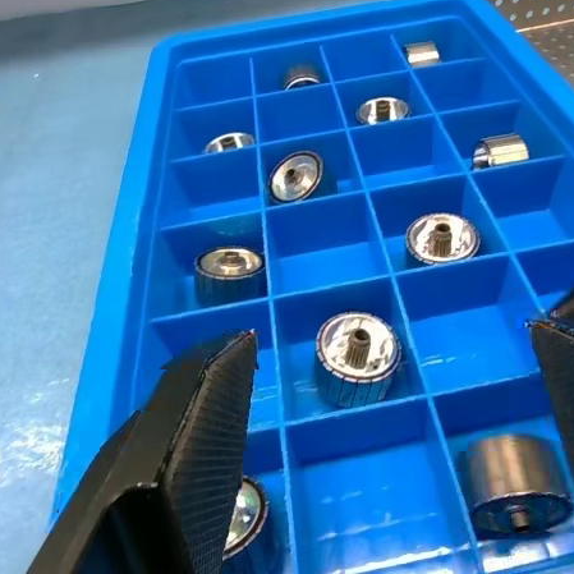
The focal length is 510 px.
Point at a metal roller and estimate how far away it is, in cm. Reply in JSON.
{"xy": [517, 487], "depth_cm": 16.3}
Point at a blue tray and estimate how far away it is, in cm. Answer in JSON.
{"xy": [361, 481], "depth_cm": 19.6}
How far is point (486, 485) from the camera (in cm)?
16.9
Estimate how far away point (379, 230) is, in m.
0.246
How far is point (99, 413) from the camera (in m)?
0.161
